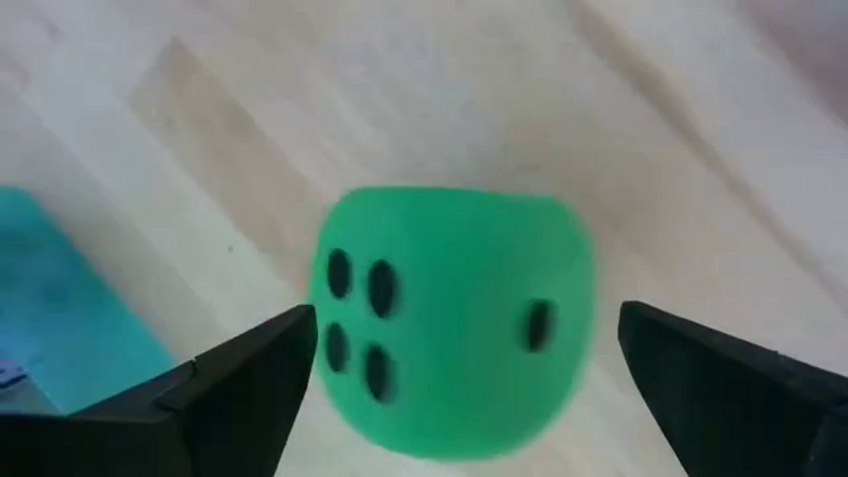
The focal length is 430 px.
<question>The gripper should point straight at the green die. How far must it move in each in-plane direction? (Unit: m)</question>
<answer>0.004 m to the left, then 0.008 m up.</answer>
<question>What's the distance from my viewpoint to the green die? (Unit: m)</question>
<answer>0.108 m.</answer>
